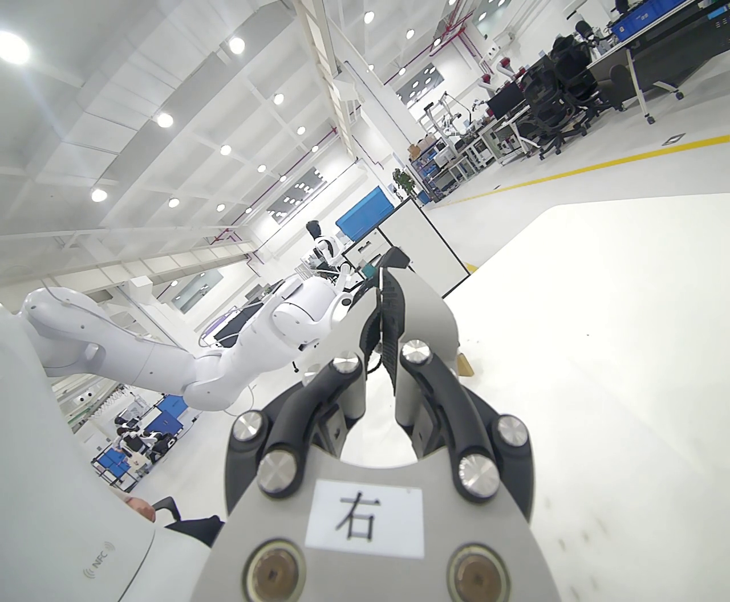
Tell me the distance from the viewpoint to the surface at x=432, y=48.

19.6 feet

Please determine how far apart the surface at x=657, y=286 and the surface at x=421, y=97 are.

24.6 feet

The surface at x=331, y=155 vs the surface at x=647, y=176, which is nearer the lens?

the surface at x=647, y=176

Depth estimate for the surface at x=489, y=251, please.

8.4 feet

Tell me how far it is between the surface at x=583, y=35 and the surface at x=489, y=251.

9.5 feet

